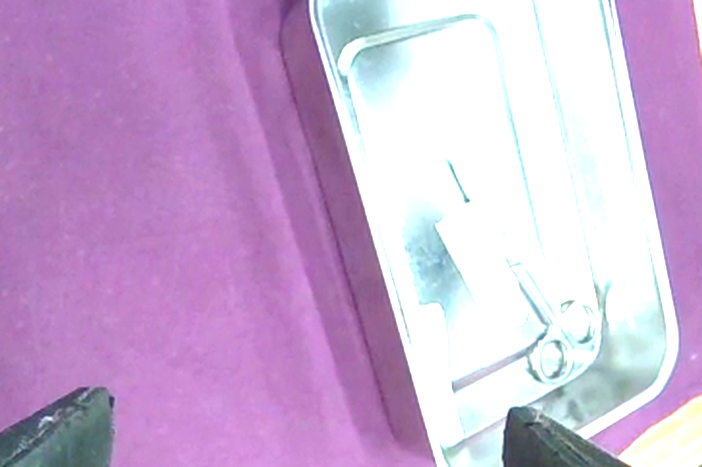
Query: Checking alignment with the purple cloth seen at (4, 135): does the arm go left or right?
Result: left
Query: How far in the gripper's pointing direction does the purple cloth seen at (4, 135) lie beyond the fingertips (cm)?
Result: 14.6 cm
